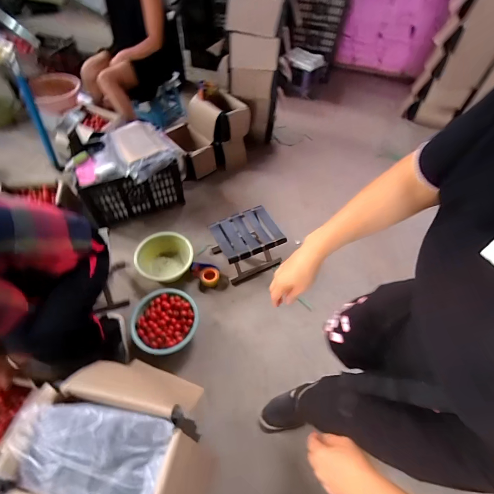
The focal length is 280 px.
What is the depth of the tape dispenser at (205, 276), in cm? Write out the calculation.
Endpoints: (190, 271), (219, 271)
Actual size ≈ 13.7 cm
Size in pixels = 219 - 190 = 29 px
Distance from the camera = focal length * actual size / size in pixels = 280 * 13.7 / 29 = 132.3 cm
